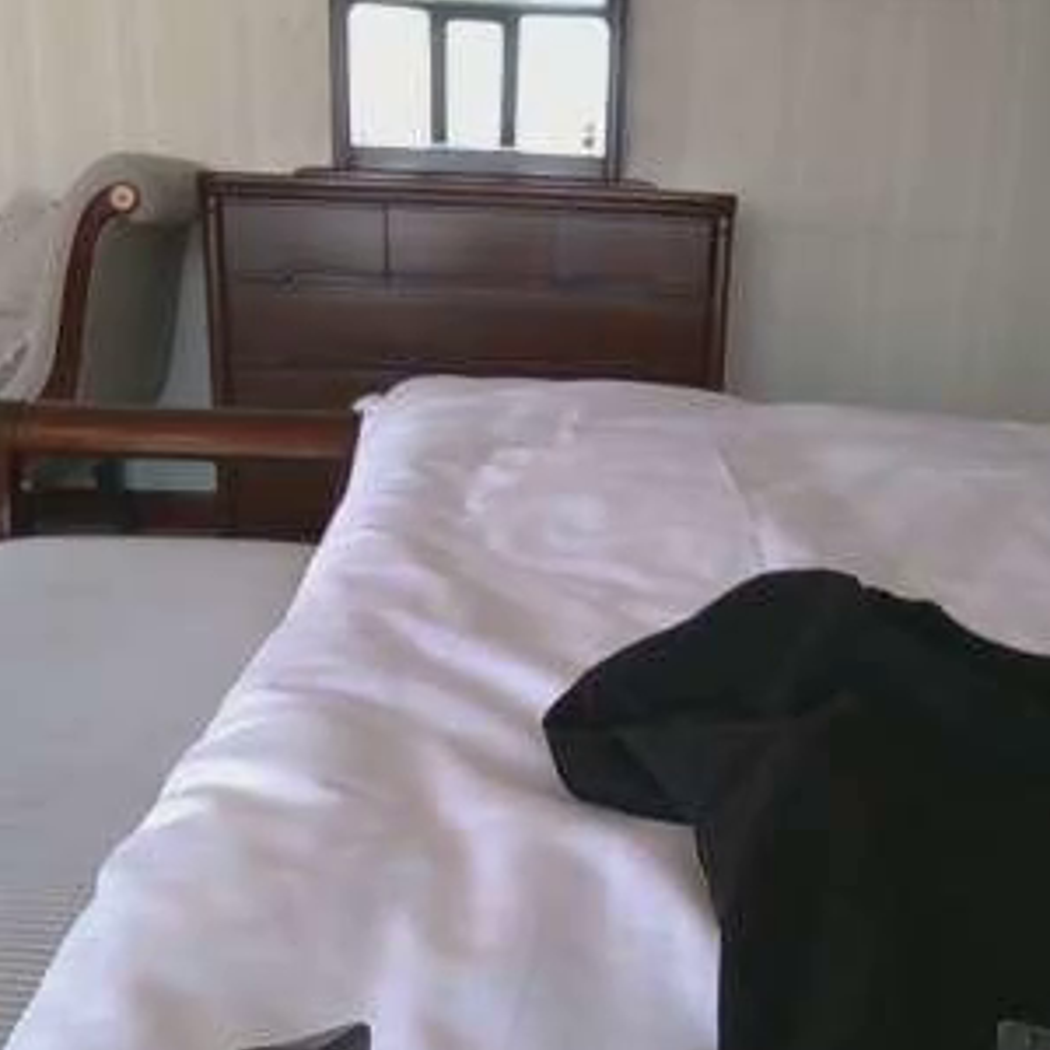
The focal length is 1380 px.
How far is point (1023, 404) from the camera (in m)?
3.659
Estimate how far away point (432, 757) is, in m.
0.571
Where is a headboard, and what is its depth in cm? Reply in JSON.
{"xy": [351, 281], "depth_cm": 300.4}
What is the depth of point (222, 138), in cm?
333.0
